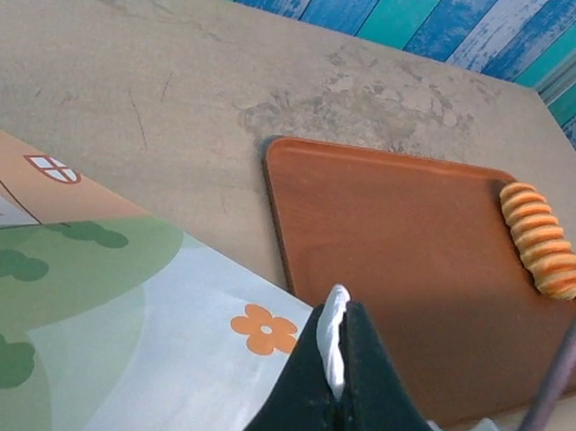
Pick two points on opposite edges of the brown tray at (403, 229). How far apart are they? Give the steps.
Physical span ≈ 32.9 cm
Edges: (300, 138), (546, 370)
Span in the image = √((546 − 300)² + (370 − 138)²) = 338 px
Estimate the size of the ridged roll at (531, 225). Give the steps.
Physical span ≈ 14.4 cm
Edges: (509, 183), (570, 298)
Span in the image = √((570 − 509)² + (298 − 183)²) = 130 px
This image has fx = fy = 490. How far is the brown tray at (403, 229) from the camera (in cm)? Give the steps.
Distance = focal length × physical span ÷ span in the image = 490 × 32.9 ÷ 338 = 47.7 cm
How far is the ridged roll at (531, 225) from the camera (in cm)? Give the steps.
Distance = focal length × physical span ÷ span in the image = 490 × 14.4 ÷ 130 = 54.3 cm
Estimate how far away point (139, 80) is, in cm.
43.2
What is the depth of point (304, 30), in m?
0.625
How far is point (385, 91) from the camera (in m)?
0.638
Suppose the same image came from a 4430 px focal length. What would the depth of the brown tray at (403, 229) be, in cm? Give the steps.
Distance = focal length × physical span ÷ span in the image = 4430 × 32.9 ÷ 338 = 431.2 cm
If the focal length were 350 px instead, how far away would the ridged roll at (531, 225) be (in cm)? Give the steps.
Distance = focal length × physical span ÷ span in the image = 350 × 14.4 ÷ 130 = 38.8 cm
